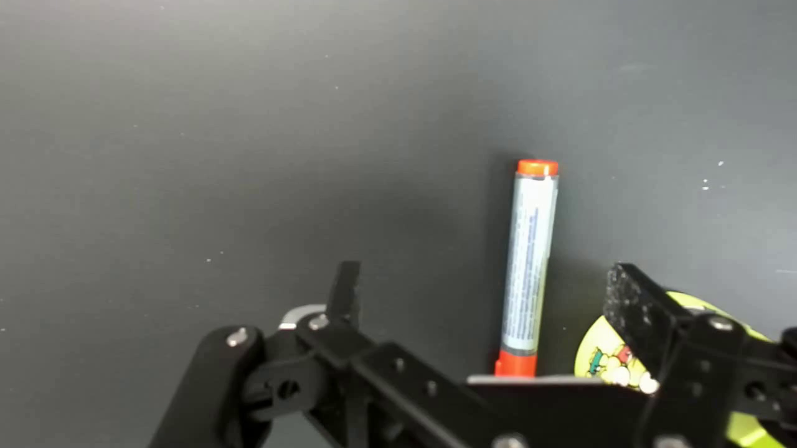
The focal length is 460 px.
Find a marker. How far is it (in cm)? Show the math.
Position in the image: (535, 176)
Edges: (507, 266), (546, 270)
Apparent size = sqrt((546 - 507)^2 + (270 - 266)^2) = 39 px
Actual size ≈ 1.7 cm
Depth = focal length * actual size / apparent size = 460 * 1.7 / 39 = 20.1 cm
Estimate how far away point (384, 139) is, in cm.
21.2
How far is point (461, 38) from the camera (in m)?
0.203
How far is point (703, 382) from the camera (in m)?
0.087
